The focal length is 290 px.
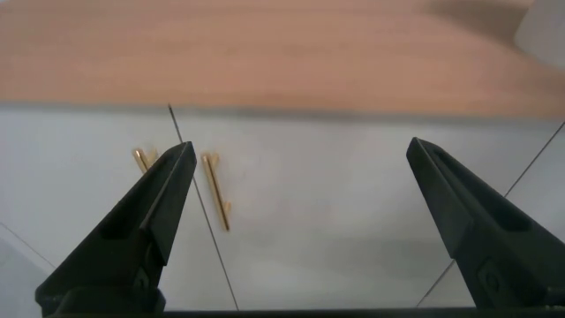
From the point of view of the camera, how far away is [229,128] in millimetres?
304

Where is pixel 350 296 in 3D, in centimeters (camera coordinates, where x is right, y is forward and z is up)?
(15.6, 65.4, -31.2)

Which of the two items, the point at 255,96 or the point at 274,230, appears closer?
the point at 255,96

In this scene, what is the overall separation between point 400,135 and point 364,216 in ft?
0.512

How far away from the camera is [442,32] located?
1.150ft

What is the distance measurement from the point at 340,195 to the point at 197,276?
0.418m

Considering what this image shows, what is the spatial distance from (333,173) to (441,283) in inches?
15.92

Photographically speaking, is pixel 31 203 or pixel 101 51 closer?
pixel 101 51

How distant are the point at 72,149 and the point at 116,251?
34.8cm

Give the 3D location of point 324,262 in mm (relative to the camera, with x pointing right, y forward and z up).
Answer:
(76, 528, -188)

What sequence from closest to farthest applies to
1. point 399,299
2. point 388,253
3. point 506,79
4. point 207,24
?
1. point 506,79
2. point 207,24
3. point 388,253
4. point 399,299

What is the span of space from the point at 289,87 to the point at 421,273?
0.474m

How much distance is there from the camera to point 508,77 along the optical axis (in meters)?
0.260

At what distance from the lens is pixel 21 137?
1.094 ft

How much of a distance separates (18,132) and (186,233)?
26.5 centimetres

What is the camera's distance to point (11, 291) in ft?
1.836

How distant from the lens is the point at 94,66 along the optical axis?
0.937 feet

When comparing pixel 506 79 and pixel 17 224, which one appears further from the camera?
pixel 17 224

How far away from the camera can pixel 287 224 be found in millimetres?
438

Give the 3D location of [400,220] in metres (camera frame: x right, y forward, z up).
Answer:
(0.169, 0.411, -0.085)

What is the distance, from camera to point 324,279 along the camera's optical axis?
589mm

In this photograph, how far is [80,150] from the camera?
344mm

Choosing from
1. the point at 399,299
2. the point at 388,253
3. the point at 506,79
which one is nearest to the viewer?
the point at 506,79
